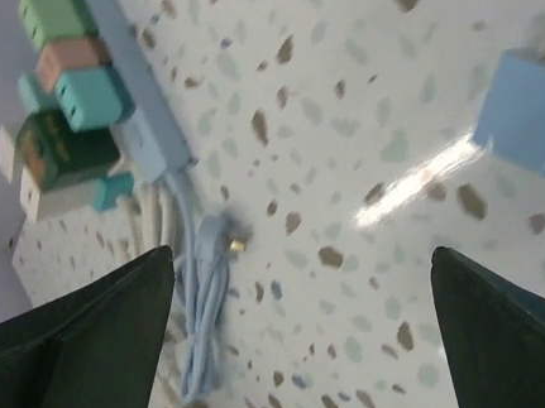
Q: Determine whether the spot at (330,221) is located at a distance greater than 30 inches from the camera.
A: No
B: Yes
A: A
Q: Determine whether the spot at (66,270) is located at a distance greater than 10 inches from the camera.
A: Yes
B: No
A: A
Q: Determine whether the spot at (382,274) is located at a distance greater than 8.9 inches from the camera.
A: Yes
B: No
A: A
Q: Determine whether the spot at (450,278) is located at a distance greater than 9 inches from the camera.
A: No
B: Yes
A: A
